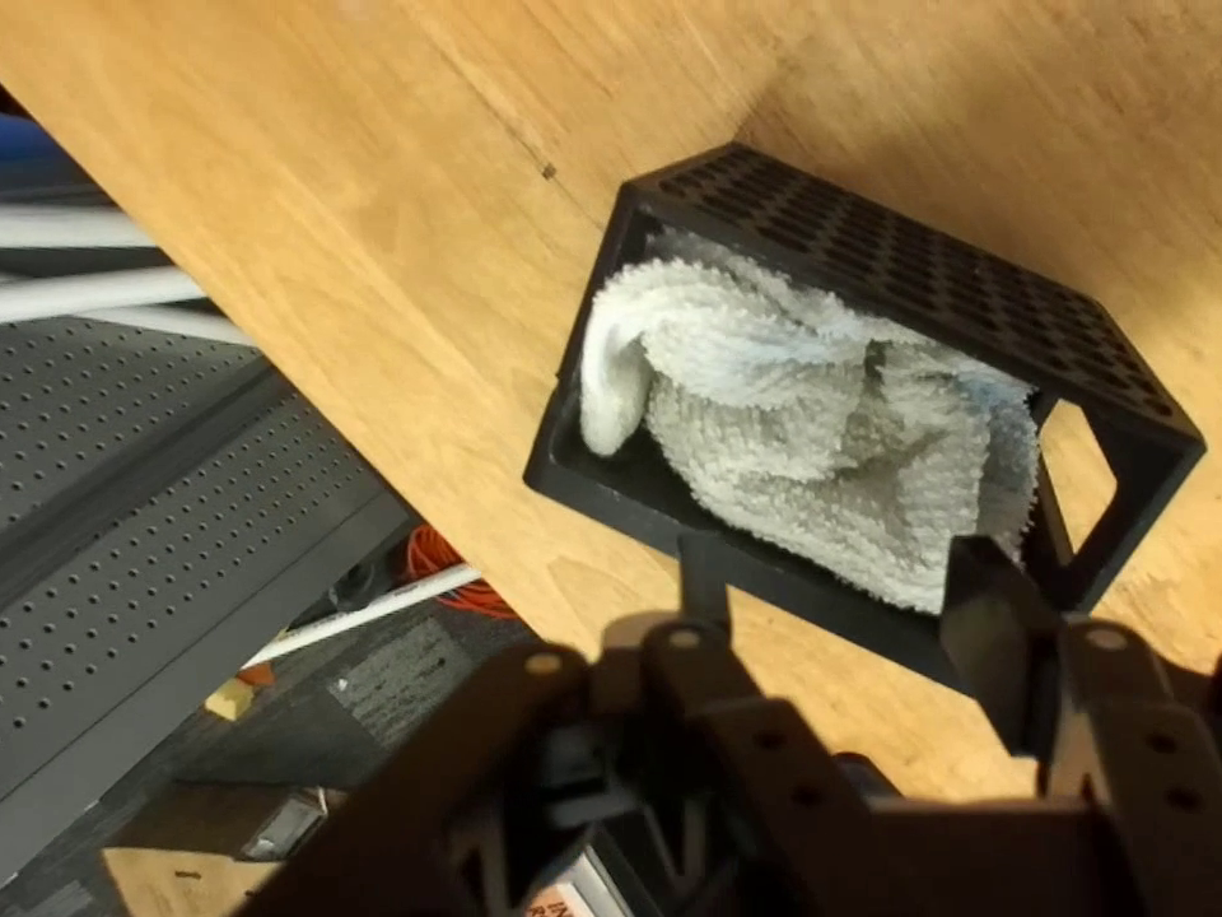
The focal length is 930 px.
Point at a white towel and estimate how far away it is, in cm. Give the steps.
Pixel: (848, 437)
Edge pixels: (754, 534), (860, 314)
Size in pixels = √((860 - 754)² + (534 - 314)²) = 244 px
Physical size ≈ 5.9 cm
Distance = focal length × physical size / size in pixels = 930 × 5.9 / 244 = 22.5 cm
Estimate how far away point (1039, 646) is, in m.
0.130
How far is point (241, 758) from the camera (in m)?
1.832
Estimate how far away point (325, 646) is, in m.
1.664
